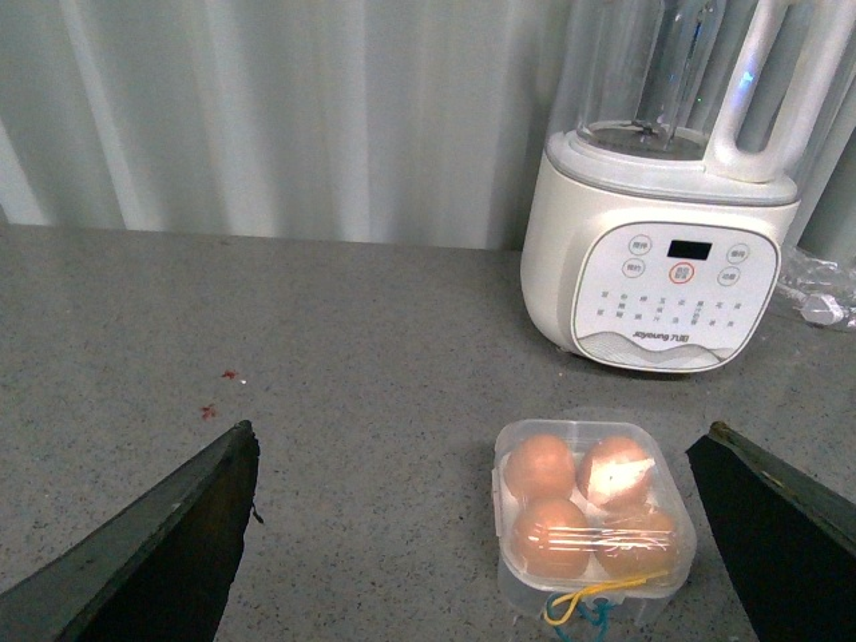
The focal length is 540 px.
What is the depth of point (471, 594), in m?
0.298
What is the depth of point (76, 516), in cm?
32.5
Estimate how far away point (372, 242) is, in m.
0.701
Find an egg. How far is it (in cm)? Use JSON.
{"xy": [613, 478], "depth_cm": 31.2}
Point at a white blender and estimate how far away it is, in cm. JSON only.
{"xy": [666, 201], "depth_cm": 38.9}
